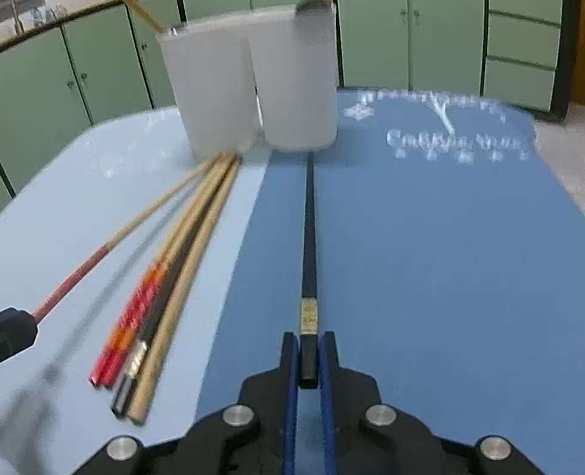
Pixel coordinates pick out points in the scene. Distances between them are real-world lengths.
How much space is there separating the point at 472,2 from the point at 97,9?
67.65 inches

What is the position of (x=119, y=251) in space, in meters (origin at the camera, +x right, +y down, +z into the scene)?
(-0.123, 0.009, 0.244)

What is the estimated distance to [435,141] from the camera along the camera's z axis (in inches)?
12.21

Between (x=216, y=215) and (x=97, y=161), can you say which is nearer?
(x=216, y=215)

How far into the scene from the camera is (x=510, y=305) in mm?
167

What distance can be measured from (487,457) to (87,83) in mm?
1803

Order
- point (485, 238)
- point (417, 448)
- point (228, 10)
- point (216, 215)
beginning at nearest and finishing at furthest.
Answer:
point (417, 448), point (485, 238), point (216, 215), point (228, 10)

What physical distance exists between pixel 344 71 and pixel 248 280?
184.9 centimetres

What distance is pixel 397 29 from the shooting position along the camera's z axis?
153.8 centimetres

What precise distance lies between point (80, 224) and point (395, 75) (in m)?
1.777

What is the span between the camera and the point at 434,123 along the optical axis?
0.339m

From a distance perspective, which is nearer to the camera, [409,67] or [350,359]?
[350,359]

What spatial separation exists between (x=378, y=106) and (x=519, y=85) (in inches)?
62.05

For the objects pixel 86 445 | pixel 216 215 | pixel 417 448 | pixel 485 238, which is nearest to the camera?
pixel 417 448

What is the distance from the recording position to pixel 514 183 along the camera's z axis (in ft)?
0.819

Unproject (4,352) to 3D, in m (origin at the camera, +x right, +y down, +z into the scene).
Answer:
(-0.133, 0.051, 0.126)

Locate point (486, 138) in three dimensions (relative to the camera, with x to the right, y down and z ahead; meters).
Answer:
(0.183, -0.096, 0.309)

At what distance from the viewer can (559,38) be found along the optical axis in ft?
3.925

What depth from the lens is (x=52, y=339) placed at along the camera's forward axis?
0.612 feet

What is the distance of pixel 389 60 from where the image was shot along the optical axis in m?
1.663

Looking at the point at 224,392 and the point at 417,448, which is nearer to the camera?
the point at 417,448

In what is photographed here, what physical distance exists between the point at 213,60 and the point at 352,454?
293 millimetres

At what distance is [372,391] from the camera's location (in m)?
0.089
